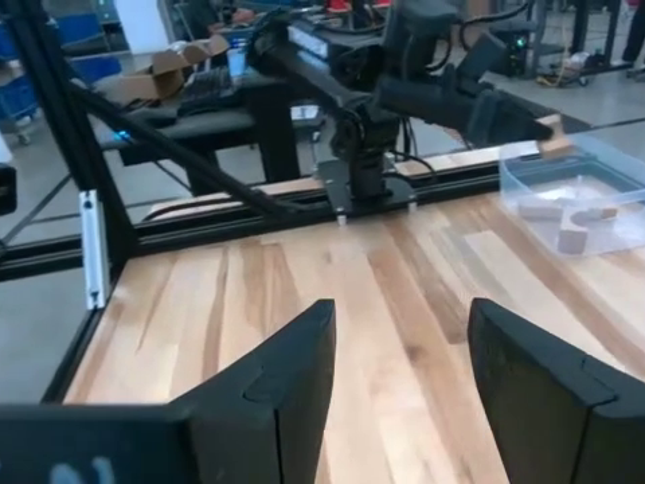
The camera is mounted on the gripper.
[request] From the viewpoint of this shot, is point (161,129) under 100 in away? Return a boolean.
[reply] true
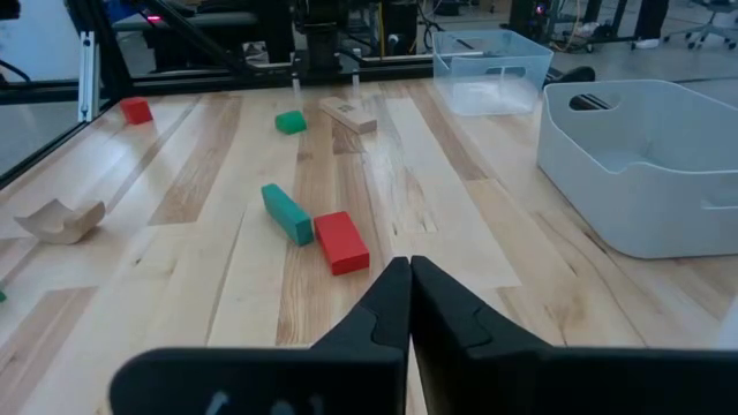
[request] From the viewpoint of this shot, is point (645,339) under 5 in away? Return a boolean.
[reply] false
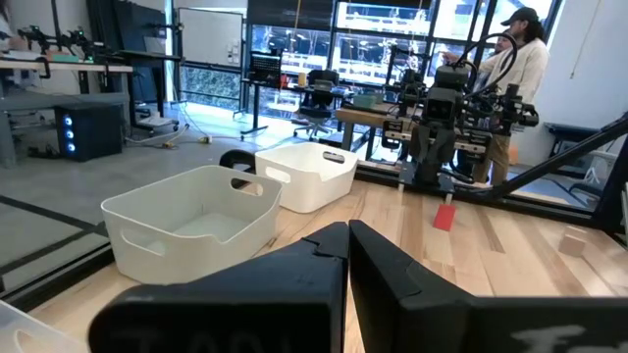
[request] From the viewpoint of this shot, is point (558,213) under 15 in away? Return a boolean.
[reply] false
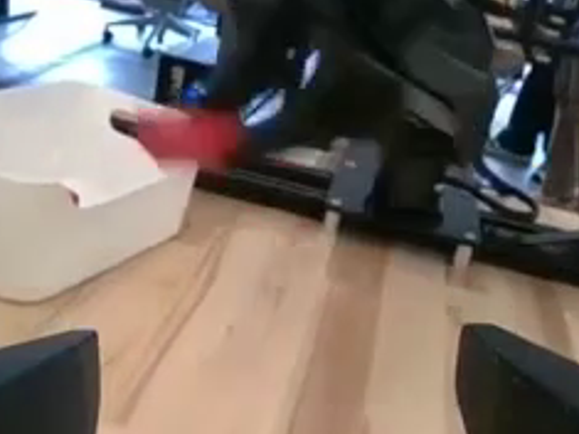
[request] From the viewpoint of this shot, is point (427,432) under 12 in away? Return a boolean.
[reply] false
